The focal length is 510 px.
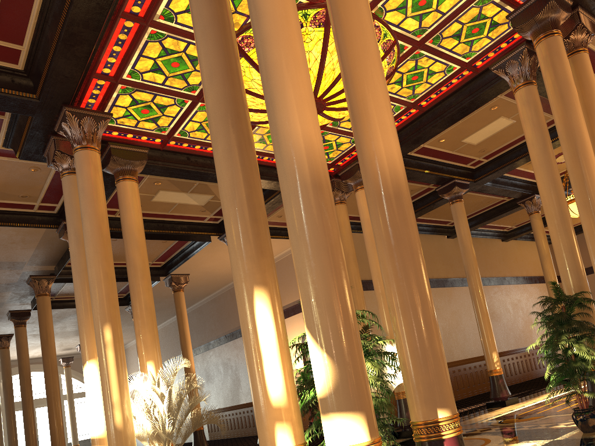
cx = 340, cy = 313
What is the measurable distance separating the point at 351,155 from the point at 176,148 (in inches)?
148

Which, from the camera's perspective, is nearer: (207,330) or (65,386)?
(207,330)

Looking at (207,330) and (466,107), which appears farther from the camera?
(207,330)

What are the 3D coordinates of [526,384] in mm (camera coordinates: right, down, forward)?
(6967, 2606, 18481)

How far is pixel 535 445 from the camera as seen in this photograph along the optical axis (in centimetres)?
676

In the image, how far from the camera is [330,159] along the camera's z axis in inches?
439

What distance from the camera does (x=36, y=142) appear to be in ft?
25.8

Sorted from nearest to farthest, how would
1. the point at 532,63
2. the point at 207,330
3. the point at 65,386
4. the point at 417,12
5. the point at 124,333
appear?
the point at 417,12
the point at 532,63
the point at 207,330
the point at 124,333
the point at 65,386

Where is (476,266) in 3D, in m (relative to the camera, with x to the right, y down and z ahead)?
(3.54, -1.18, 12.93)

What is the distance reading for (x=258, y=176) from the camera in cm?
415

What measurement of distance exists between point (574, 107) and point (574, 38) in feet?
4.84

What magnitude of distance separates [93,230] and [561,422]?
7.78 m

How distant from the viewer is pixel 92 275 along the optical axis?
7038 millimetres

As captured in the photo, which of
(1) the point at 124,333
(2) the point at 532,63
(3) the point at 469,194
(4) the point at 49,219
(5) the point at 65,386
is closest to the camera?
(2) the point at 532,63

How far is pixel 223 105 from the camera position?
4105 mm

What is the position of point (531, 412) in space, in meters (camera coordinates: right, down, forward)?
(3.98, 2.02, 10.28)

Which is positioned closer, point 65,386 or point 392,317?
point 392,317

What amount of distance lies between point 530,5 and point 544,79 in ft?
3.28

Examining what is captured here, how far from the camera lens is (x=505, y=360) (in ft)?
64.5

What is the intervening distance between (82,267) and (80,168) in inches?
57.8

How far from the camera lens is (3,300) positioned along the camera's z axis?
1711 cm

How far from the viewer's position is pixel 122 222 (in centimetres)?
839

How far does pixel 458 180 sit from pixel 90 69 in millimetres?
8944
